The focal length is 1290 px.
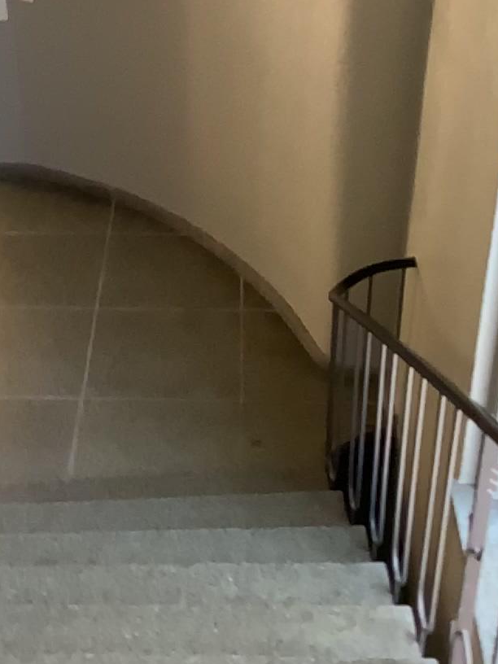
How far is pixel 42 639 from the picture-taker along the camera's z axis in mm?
3638

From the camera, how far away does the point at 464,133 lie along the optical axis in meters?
3.92

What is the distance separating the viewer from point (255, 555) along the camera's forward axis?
4348mm

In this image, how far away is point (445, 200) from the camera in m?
4.13

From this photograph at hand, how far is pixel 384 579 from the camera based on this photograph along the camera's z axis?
13.7 ft

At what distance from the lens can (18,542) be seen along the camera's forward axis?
4.40 metres
